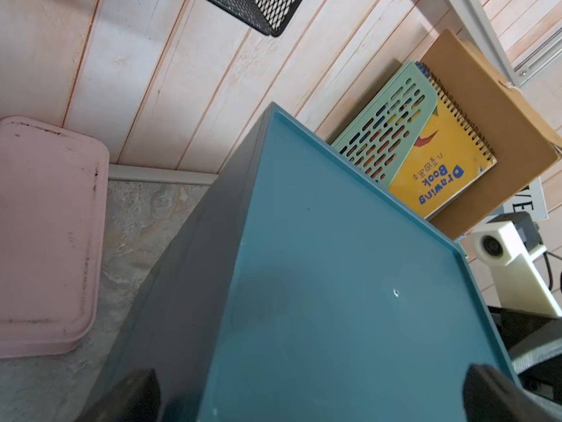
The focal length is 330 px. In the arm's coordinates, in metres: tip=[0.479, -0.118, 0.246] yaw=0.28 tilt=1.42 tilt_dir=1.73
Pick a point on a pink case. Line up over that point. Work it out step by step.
Pink case: pixel (20, 239)
Going straight down, the gripper lands at: (286, 394)
Gap right in the picture ≈ -0.131 m
Gap up in the picture ≈ 0.132 m
Picture right, in the arm's axes = (cos(yaw), sin(yaw)) = (cos(0.28), sin(0.28)) = (0.961, 0.276)
Picture up, in the arm's axes = (-sin(yaw), cos(yaw)) = (-0.276, 0.961)
Move = gap right · picture right + gap up · picture up = -0.131 · (0.961, 0.276) + 0.132 · (-0.276, 0.961) = (-0.162, 0.091) m
Target = tip + move = (0.479, -0.118) + (-0.162, 0.091) = (0.317, -0.027) m
Distance to move = √((-0.162)² + 0.091²) = 0.186 m
Already lined up (within 0.02 m)? 0.186 ≥ 0.02, so no
